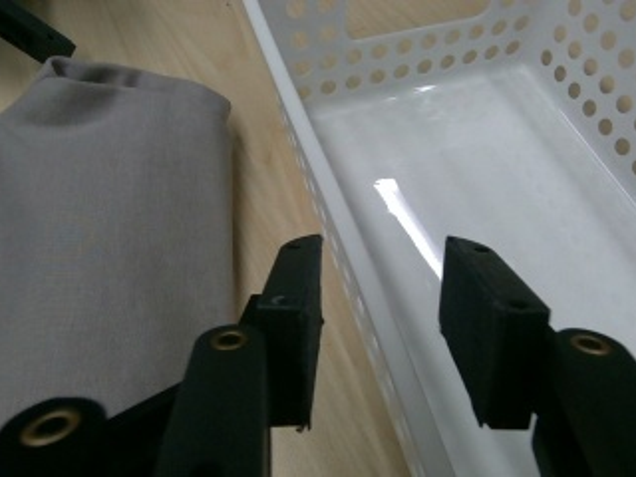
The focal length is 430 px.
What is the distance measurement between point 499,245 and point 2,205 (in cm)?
20.8

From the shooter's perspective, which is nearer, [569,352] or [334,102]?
[569,352]

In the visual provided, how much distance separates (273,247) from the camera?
0.659ft

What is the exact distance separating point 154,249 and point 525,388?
0.135m

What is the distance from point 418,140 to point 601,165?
3.79 inches

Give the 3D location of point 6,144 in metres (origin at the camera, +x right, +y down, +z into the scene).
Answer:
(-0.127, -0.039, 0.182)

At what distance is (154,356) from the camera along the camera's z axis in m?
0.149

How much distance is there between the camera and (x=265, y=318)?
0.235 feet

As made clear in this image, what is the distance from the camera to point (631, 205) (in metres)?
0.205

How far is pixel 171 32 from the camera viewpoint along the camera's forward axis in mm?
281

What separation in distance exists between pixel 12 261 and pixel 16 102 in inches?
3.03

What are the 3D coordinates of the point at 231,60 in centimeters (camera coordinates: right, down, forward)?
(-5.2, -10.8, 26.5)

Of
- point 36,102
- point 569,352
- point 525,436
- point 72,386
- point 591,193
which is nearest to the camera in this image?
point 569,352

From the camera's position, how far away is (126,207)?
6.52 inches

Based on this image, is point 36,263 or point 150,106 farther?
point 150,106

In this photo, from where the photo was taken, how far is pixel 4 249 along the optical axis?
16.2cm

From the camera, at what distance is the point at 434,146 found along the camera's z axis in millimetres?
227

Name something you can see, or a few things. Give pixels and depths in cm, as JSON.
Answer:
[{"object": "cloth", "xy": [68, 247], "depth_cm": 15.5}]
